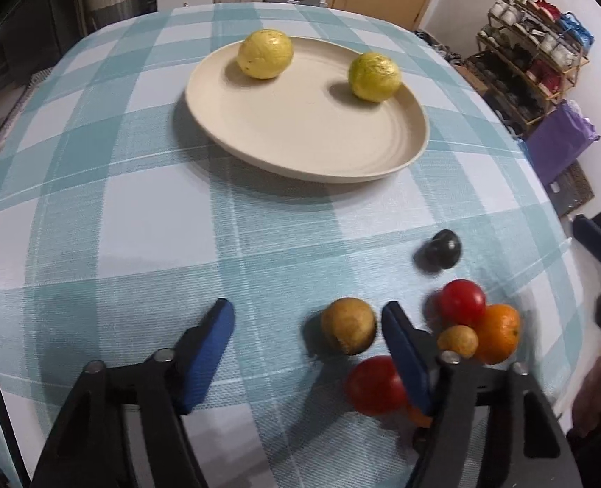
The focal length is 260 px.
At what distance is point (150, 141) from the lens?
17.9 centimetres

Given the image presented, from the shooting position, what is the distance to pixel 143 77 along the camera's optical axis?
21.2cm

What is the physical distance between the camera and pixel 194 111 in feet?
0.53

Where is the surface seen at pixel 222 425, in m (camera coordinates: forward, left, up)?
(0.114, 0.044, -0.101)

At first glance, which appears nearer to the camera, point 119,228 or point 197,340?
point 197,340

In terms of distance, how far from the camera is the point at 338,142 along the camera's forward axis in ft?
0.68

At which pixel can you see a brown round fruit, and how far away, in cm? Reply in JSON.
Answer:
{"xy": [348, 326], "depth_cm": 12.4}

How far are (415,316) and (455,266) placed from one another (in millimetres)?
61

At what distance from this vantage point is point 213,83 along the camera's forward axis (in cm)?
19.9

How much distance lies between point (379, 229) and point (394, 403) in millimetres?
119

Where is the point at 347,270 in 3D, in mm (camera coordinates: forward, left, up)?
(166, -30, -17)

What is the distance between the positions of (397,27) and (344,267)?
63.7cm

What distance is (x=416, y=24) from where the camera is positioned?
1775 millimetres

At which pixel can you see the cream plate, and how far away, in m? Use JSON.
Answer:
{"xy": [314, 148], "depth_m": 0.198}

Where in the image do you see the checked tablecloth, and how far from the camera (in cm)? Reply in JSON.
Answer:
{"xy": [145, 224], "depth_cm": 15.2}

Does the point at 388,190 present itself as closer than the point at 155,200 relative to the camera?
No

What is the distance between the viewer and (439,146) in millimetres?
243

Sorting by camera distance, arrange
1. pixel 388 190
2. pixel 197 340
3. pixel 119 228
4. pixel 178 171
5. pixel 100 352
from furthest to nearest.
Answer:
pixel 388 190
pixel 178 171
pixel 119 228
pixel 100 352
pixel 197 340

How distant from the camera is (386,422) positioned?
0.13 m

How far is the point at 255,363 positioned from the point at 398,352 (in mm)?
80
